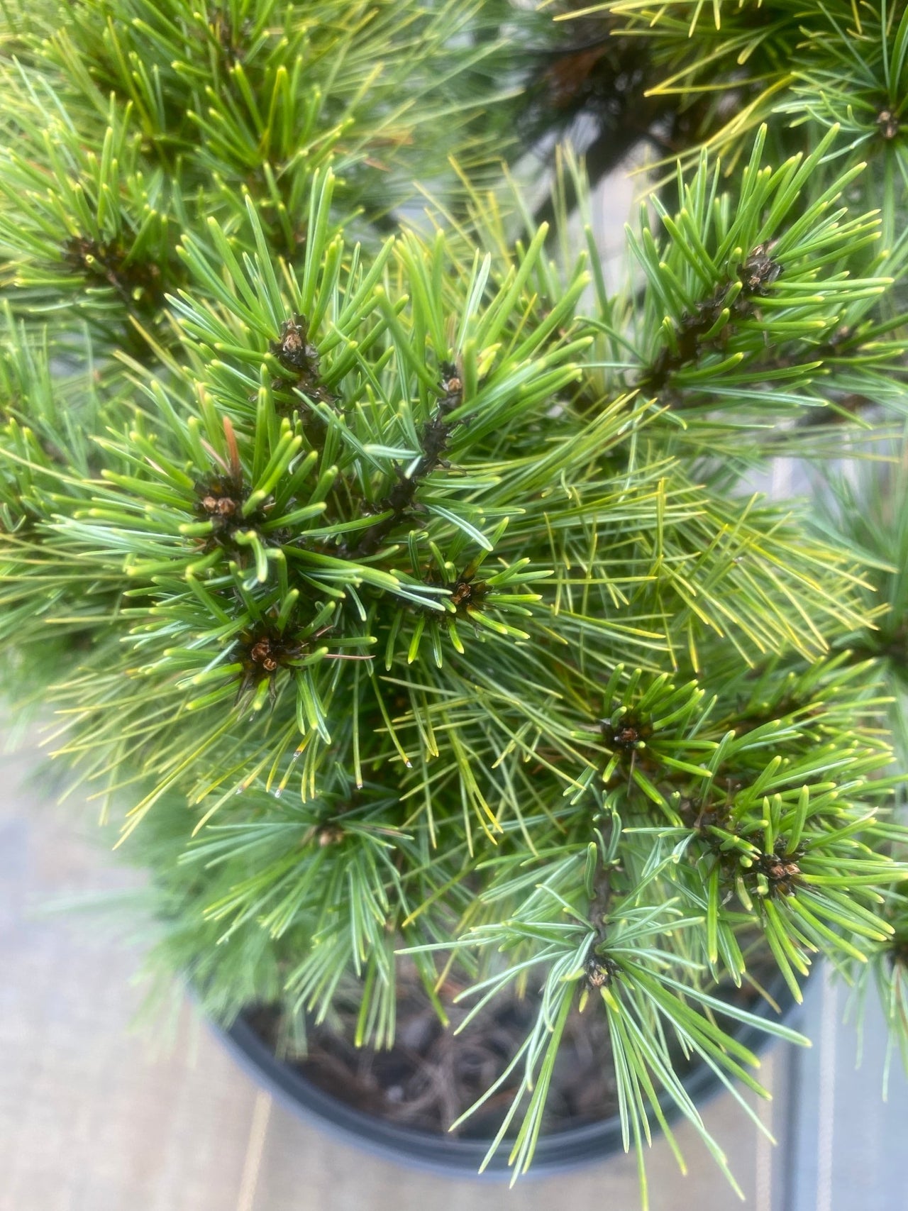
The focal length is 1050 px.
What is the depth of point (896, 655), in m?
0.289
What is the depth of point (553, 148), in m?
0.374
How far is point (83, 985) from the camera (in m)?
0.496
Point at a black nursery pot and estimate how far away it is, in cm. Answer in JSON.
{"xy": [462, 1149], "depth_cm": 37.4}
